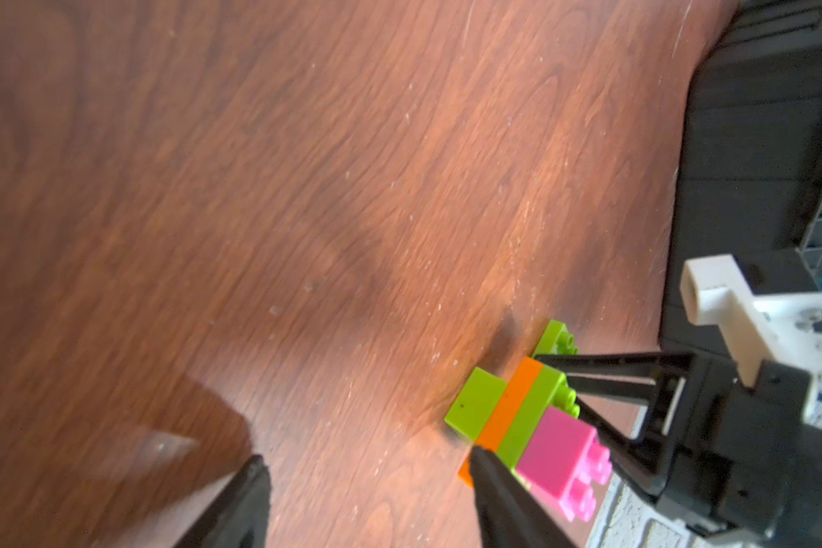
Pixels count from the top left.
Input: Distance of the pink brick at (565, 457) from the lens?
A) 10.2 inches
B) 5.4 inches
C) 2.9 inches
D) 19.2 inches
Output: B
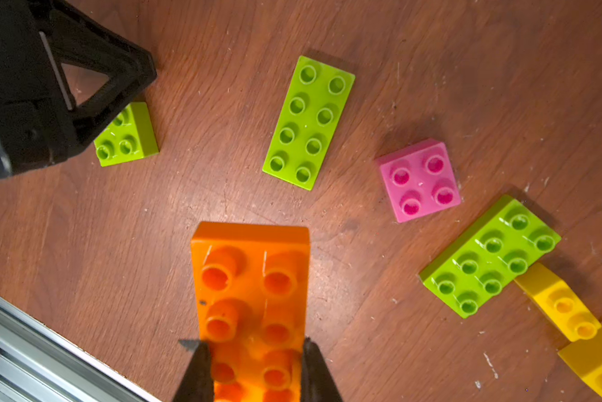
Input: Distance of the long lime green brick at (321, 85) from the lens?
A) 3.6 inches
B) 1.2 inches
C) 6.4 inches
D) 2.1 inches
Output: C
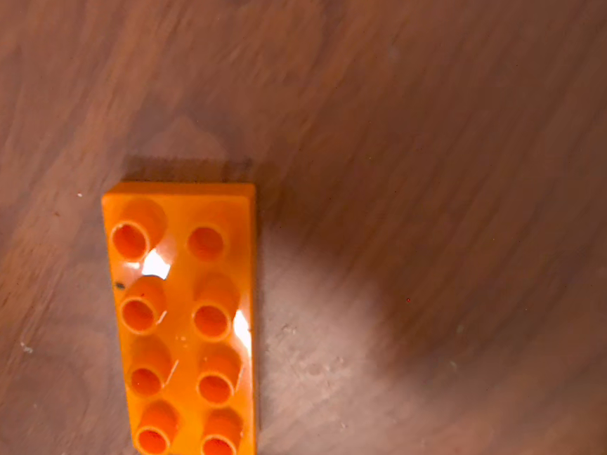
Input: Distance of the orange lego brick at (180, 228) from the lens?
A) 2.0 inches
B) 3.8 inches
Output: B
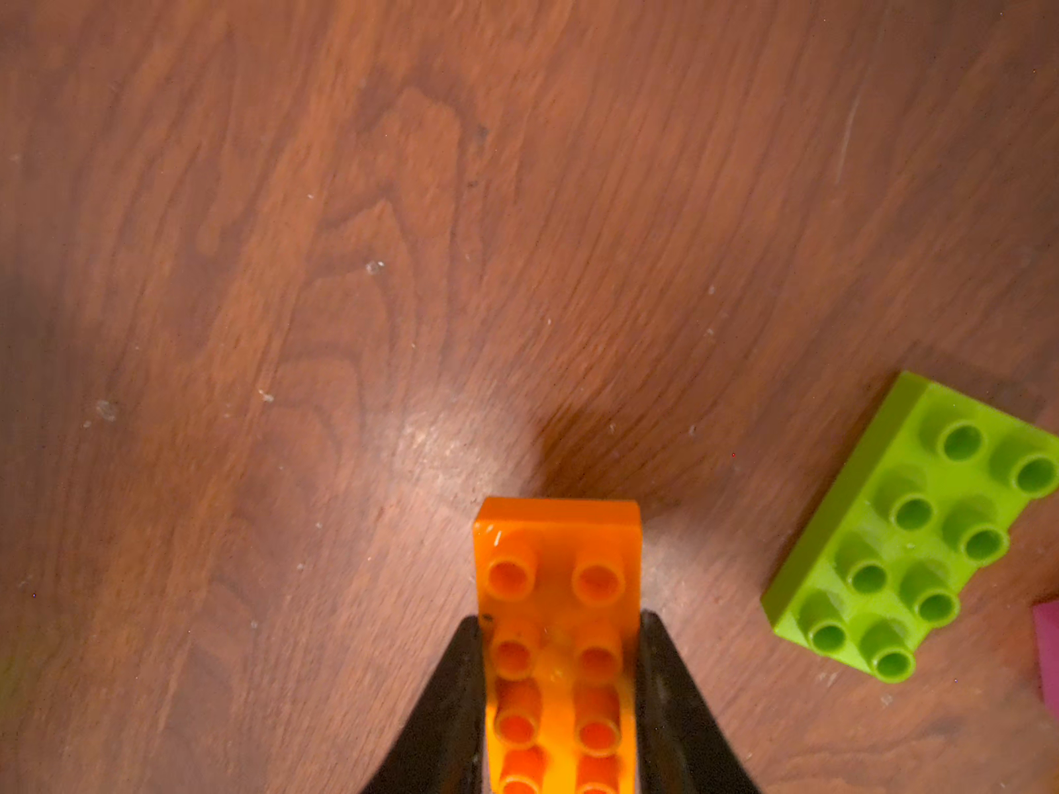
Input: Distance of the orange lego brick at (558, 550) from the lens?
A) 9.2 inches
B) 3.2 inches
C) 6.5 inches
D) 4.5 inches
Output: B
